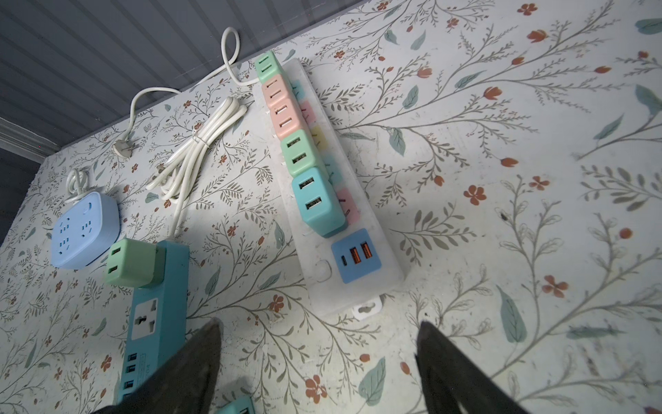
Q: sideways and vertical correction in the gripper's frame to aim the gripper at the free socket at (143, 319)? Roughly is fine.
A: 19 cm left and 14 cm down
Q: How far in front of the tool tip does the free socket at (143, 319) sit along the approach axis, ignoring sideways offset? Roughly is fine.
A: about 11 cm
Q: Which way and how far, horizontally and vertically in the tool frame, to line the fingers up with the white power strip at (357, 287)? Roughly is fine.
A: 3 cm right and 5 cm down
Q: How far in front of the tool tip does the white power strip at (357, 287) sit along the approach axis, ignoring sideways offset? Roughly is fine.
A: about 7 cm
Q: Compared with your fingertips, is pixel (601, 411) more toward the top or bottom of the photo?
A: bottom
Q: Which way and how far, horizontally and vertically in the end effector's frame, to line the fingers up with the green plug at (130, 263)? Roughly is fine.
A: 19 cm left and 7 cm down
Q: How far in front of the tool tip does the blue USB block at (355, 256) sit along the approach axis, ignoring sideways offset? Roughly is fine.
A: about 9 cm
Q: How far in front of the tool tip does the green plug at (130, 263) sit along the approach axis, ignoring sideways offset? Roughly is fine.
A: about 12 cm
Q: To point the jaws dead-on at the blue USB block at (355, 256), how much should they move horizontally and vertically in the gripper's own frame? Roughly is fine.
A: 3 cm right and 4 cm down
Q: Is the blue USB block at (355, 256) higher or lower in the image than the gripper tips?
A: higher
